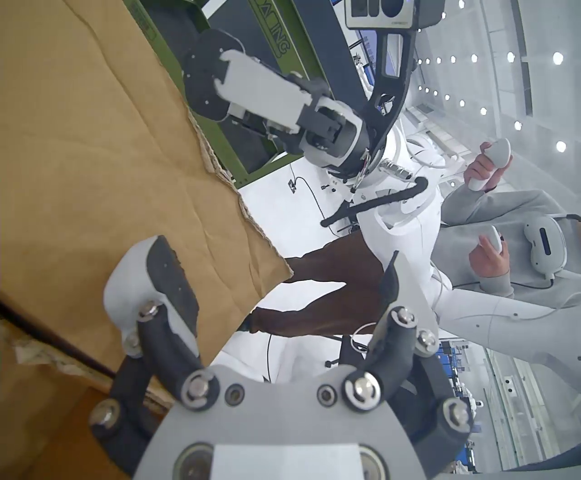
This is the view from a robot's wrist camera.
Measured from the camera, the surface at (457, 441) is 5.6 cm away.
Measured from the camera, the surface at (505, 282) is 44.5 cm away.
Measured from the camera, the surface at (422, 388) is 7.2 cm away.
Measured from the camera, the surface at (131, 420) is 6.5 cm away.
